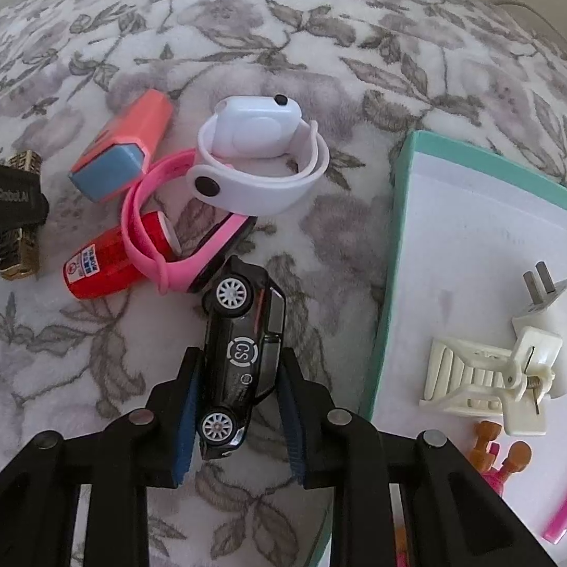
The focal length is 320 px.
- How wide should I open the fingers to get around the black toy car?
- The width across the black toy car works out to 1.0 inches.
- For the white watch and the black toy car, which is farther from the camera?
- Comparing the white watch with the black toy car, the object at greater depth is the white watch.
